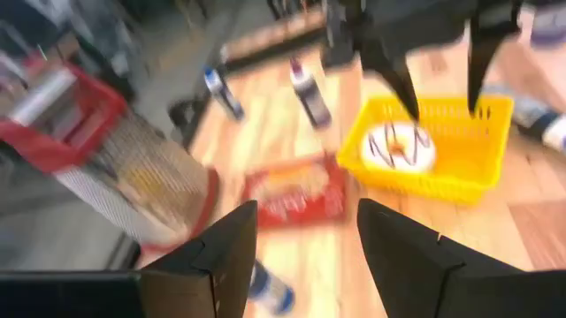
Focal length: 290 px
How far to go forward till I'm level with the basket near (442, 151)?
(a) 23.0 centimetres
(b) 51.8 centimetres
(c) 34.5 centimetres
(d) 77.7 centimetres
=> a
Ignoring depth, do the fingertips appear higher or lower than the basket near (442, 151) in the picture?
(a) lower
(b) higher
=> a
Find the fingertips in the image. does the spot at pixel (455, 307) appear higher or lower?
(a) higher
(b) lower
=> b
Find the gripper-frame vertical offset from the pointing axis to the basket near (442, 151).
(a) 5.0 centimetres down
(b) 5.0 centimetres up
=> a
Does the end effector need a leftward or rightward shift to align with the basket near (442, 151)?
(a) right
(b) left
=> a
